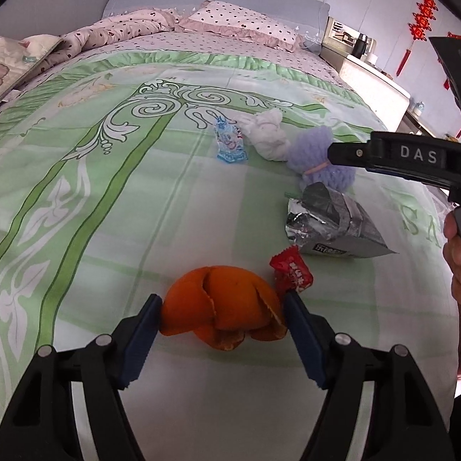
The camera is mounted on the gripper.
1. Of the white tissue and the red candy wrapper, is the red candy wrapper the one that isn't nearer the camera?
no
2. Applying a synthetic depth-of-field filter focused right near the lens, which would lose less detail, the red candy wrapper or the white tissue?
the red candy wrapper
